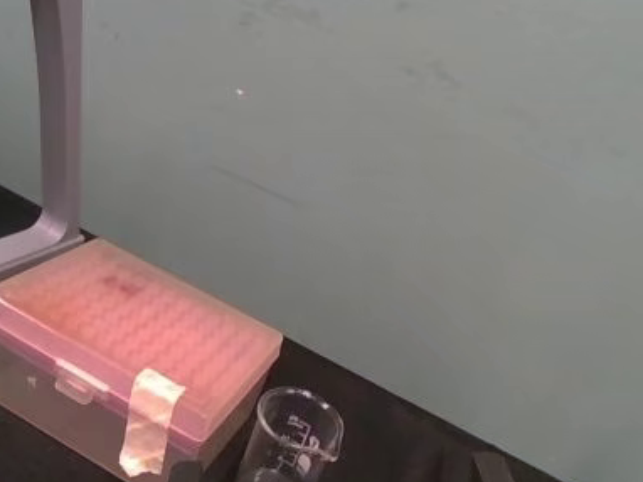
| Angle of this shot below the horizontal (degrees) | 24° |
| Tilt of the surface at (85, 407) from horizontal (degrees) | 86° |
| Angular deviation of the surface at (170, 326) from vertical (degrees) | 88° |
